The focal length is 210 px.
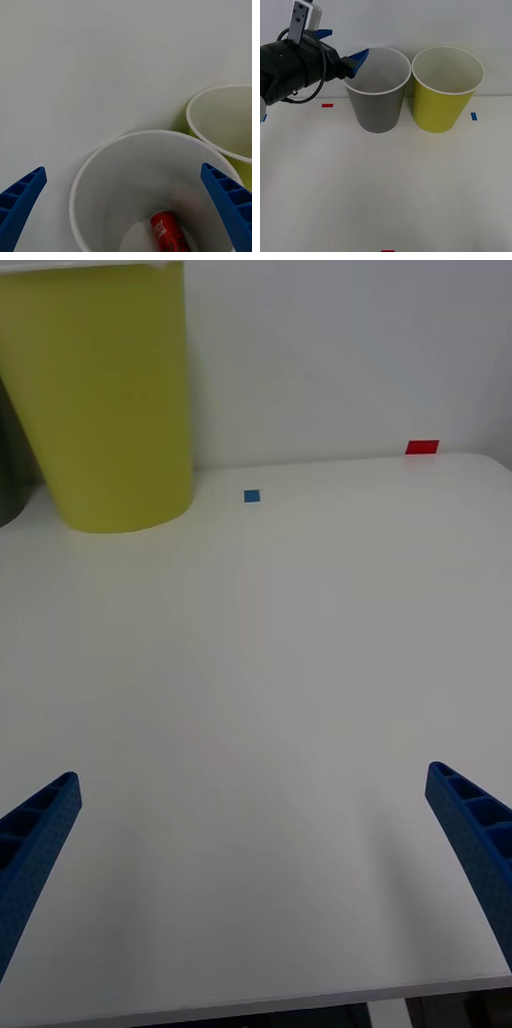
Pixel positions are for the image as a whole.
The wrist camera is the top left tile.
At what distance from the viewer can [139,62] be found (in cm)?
29.3

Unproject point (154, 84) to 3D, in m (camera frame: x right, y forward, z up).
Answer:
(0.045, 0.327, 0.066)

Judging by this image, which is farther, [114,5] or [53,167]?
[53,167]

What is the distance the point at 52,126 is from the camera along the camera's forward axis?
0.850 feet

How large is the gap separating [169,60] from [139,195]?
248mm

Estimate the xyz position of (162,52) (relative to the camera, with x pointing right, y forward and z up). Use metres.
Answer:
(0.055, 0.308, 0.113)

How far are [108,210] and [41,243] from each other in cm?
11.7

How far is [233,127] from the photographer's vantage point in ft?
1.460

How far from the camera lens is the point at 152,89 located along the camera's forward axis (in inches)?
12.98

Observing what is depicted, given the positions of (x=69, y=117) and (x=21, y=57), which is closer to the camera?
(x=21, y=57)

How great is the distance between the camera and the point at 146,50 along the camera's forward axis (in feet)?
0.950

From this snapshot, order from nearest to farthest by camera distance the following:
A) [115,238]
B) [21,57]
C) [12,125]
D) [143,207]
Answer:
1. [21,57]
2. [12,125]
3. [115,238]
4. [143,207]

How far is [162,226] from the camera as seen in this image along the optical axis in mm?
376

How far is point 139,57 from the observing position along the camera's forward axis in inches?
11.37

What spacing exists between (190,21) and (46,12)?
0.220m

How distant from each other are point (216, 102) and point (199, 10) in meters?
0.184

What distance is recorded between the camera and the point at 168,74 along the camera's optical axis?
1.096 ft
